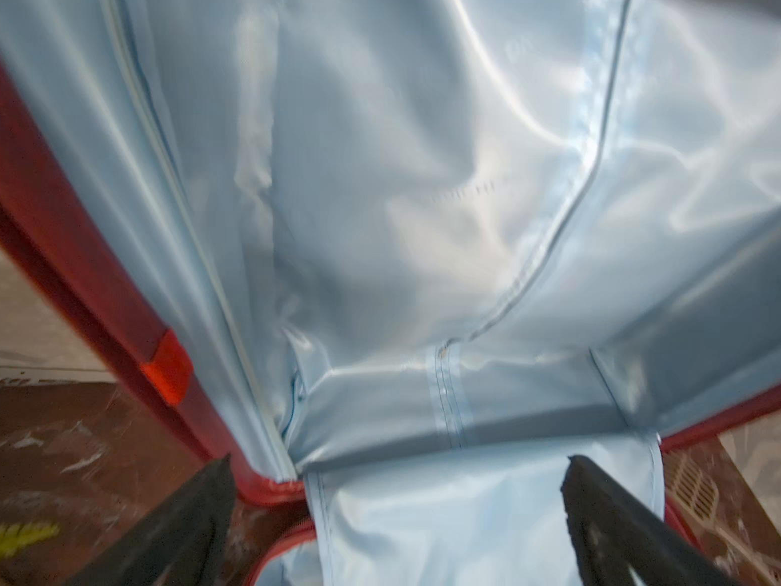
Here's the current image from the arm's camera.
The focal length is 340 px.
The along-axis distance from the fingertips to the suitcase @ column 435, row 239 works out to 122 mm.
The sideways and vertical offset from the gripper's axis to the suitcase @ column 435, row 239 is 21 mm right and 22 mm up.
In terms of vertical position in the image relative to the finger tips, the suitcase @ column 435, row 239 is further up.
